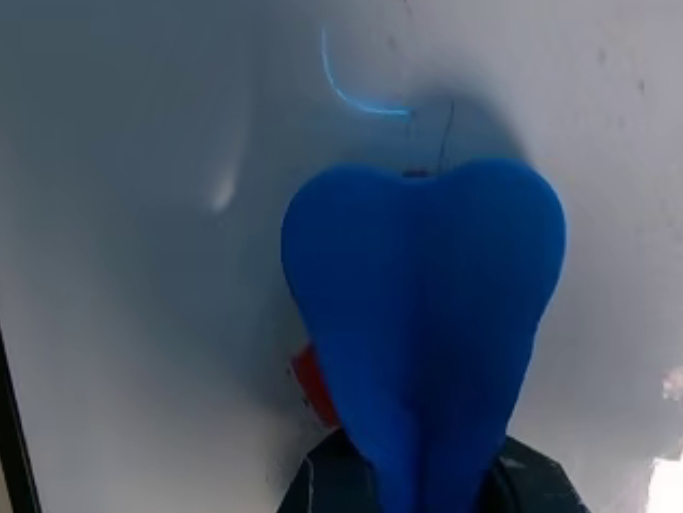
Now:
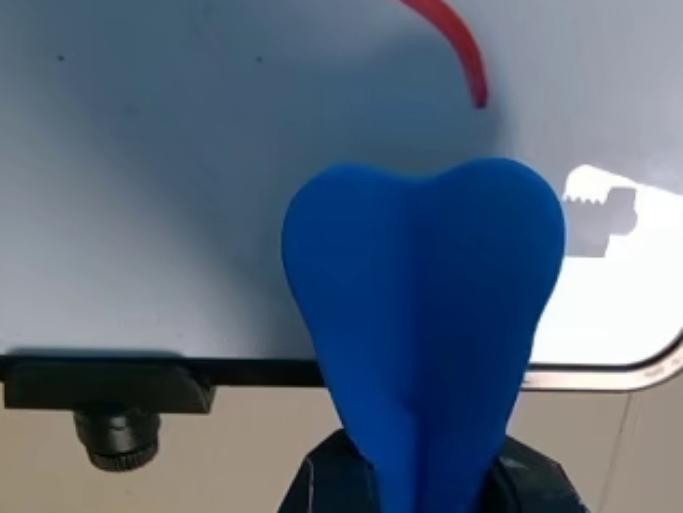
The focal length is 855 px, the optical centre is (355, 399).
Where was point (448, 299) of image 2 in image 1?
moved
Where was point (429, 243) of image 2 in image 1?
moved
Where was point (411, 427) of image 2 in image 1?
moved
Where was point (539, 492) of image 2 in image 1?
on the gripper
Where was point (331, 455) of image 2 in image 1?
on the gripper
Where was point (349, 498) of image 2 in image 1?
on the gripper
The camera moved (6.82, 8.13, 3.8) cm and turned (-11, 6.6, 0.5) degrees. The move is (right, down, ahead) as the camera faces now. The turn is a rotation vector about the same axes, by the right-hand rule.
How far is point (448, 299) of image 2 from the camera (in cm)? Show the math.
Same point in image 1: it moved, so can't triangulate
Estimated depth ≈ 10.0 cm
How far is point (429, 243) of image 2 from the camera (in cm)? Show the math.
Same point in image 1: it moved, so can't triangulate
Estimated depth ≈ 9.9 cm
